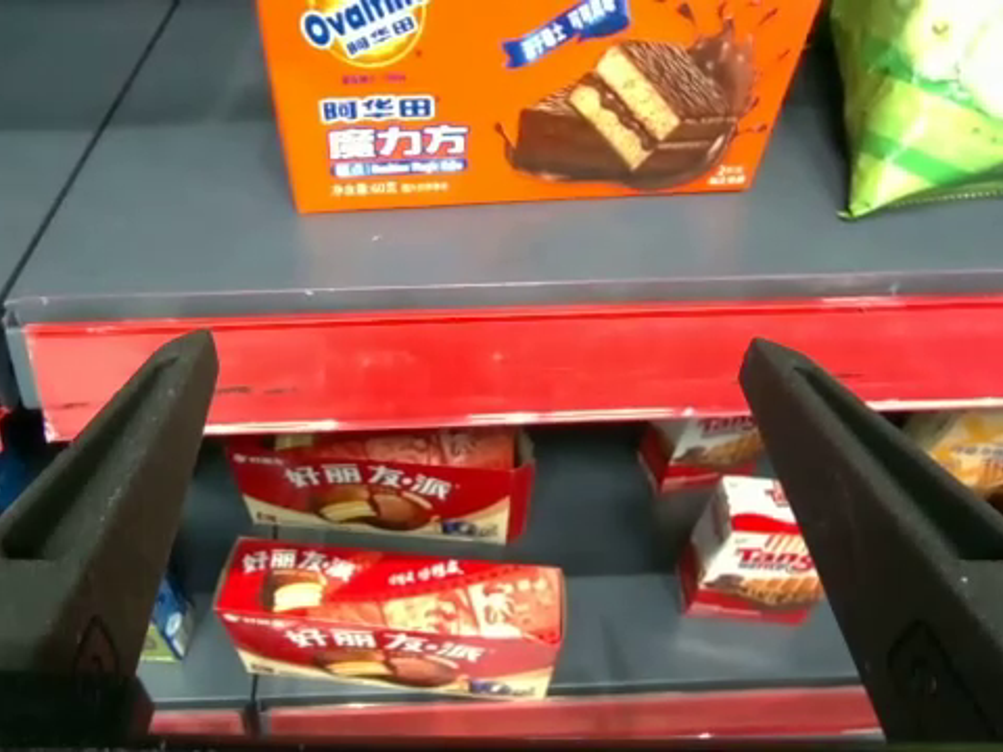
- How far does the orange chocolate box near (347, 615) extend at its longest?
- 9.7 inches
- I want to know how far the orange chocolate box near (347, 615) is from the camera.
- 18.9 inches
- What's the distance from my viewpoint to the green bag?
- 9.4 inches
